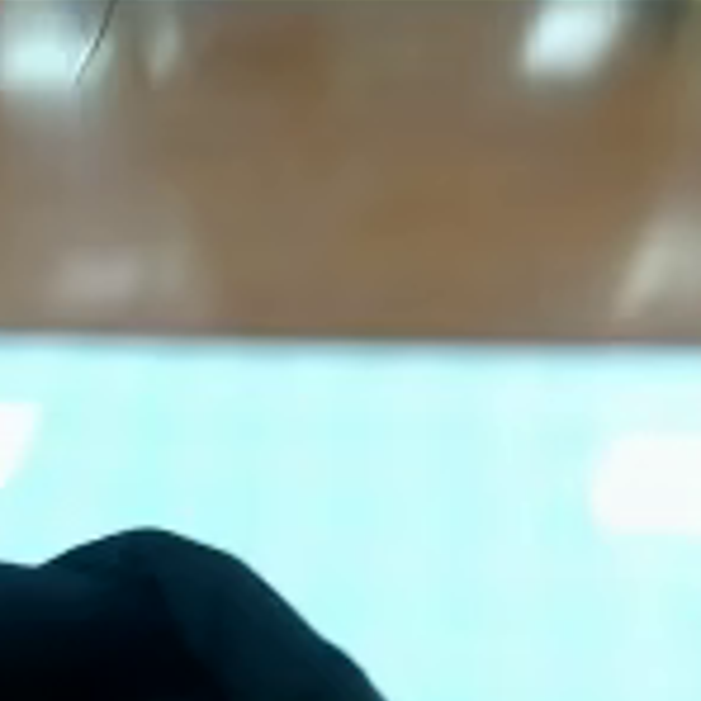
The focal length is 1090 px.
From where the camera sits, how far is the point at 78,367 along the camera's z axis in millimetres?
879

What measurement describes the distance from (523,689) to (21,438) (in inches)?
16.64

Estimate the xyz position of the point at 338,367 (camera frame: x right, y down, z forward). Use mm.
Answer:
(-10, 13, 863)

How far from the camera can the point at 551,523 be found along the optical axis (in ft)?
2.481

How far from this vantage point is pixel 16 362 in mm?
886

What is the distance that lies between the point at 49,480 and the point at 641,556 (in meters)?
0.428

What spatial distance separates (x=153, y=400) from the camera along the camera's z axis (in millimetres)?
850

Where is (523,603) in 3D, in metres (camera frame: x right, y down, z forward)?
(0.114, 0.167, 0.718)

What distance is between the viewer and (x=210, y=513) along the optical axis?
2.546 feet

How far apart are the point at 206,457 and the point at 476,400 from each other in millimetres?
208

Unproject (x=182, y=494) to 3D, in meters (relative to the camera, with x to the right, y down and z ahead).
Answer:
(-0.124, 0.106, 0.788)

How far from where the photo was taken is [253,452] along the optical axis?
31.89 inches

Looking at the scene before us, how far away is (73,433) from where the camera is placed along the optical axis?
2.728 feet

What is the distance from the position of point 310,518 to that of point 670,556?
0.242m

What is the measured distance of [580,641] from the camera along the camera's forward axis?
27.42 inches

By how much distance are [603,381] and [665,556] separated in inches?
6.13

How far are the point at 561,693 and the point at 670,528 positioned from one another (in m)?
0.145

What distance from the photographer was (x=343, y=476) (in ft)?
2.598
